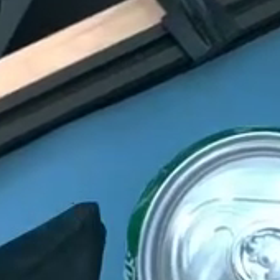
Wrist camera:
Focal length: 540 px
For the log: distance between the can located at 267,262 and the spot at pixel 112,73?
(A) 8.2 centimeters
(B) 13.2 centimeters
B
How far is the spot at pixel 218,96 from where the picture was taken?
(A) 11.7 centimeters
(B) 6.0 centimeters
(C) 22.7 centimeters
C
Depth ordering question: the spot at pixel 220,52 in front of the can located at 267,262 relative to the camera?
(A) No
(B) Yes
A
Guess how far the spot at pixel 175,277 is from the lens.
(A) 21.1 centimeters
(B) 11.0 centimeters
B
The spot at pixel 91,272 — depth?
(A) 10.1 centimeters
(B) 15.8 centimeters
(C) 6.4 centimeters
(D) 4.1 centimeters
A
In terms of distance to the camera, which is greater: the spot at pixel 112,73 or the spot at pixel 83,210?
(A) the spot at pixel 112,73
(B) the spot at pixel 83,210
A
